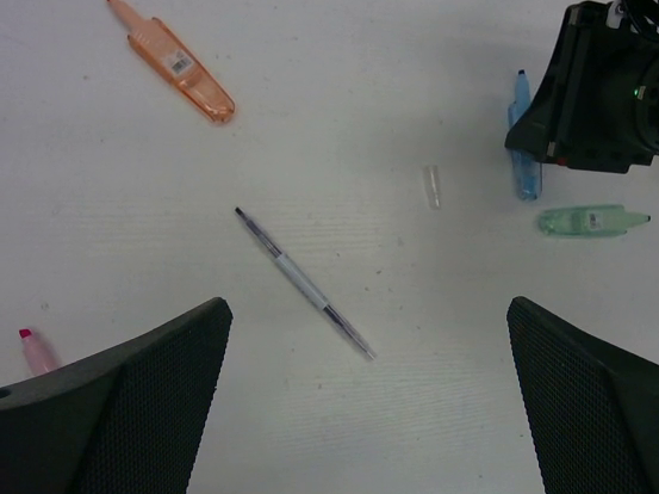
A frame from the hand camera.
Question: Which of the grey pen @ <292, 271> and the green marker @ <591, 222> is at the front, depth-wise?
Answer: the grey pen

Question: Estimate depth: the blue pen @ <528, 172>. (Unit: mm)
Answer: about 385 millimetres

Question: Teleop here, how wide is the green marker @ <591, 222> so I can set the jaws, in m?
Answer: about 0.027 metres

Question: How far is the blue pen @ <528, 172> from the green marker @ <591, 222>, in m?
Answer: about 0.069 metres

